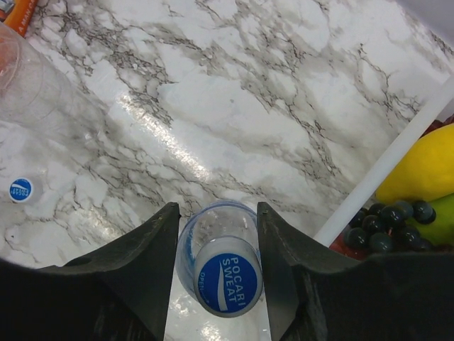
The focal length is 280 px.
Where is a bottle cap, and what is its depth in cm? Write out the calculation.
Pixel: (228, 273)
Opposite edges: (194, 276), (261, 276)
Size in the image = 261 - 194 = 67 px
True size: about 2.8 cm
Distance = focal length * true size / size in the image = 280 * 2.8 / 67 = 11.7 cm
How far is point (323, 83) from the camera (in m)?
0.35
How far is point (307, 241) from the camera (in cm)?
9.0
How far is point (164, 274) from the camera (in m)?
0.11
